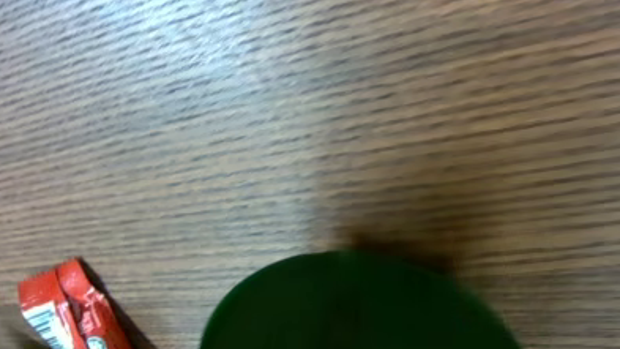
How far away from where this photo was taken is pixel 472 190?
0.11 metres

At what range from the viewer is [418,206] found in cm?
11.9

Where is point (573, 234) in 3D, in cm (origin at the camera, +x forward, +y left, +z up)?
(10.8, -5.8, -1.3)

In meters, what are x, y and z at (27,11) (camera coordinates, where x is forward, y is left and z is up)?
(0.136, 0.071, 0.041)

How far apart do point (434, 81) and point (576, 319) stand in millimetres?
67

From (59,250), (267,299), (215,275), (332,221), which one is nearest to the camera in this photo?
(267,299)

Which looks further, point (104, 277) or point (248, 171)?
point (104, 277)

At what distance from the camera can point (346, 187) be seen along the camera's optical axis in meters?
0.12

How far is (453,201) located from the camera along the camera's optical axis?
11.5 centimetres

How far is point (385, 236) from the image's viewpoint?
12.6cm

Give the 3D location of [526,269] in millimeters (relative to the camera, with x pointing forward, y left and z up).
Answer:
(115, -51, -22)

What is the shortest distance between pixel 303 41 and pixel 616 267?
8.5 centimetres

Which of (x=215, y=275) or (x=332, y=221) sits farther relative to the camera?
(x=215, y=275)

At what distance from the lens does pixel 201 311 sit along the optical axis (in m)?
0.16

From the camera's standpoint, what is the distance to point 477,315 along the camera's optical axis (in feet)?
0.35

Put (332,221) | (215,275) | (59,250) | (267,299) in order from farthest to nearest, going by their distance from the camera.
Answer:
(59,250) → (215,275) → (332,221) → (267,299)

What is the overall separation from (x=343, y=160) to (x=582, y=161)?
52 mm

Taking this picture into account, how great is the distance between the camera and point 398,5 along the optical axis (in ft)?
0.34

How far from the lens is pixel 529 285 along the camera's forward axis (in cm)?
11.7

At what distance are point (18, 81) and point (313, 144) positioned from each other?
8.7cm

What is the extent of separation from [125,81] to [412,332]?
93 mm

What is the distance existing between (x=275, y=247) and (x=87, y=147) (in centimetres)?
6.0

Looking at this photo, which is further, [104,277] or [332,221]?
[104,277]
